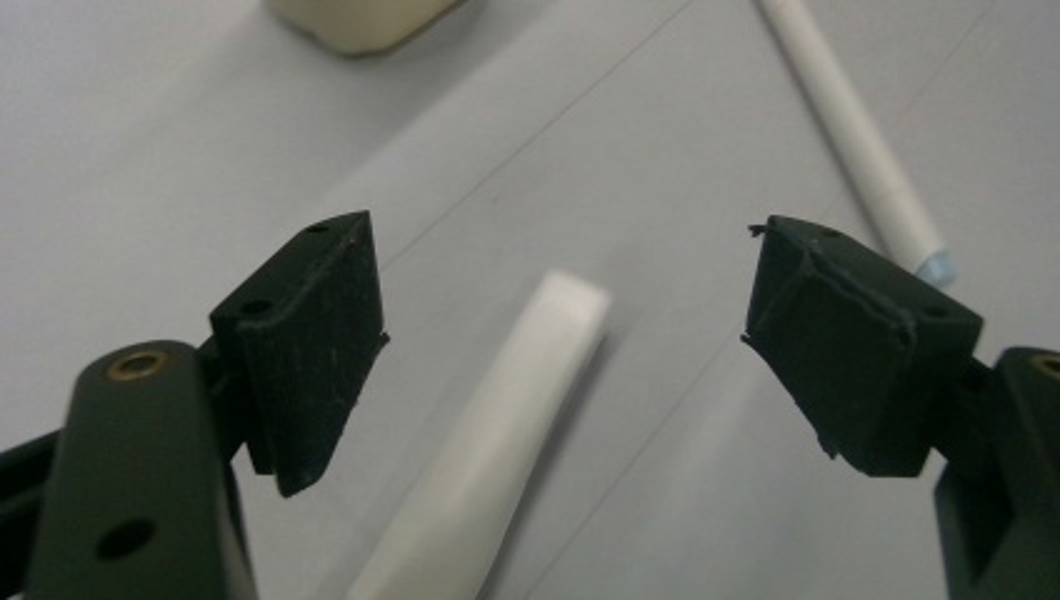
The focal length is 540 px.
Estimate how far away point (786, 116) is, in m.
0.19
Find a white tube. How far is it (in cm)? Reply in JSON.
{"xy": [893, 203], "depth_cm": 17.0}
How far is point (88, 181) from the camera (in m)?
0.19
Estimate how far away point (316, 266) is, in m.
0.08
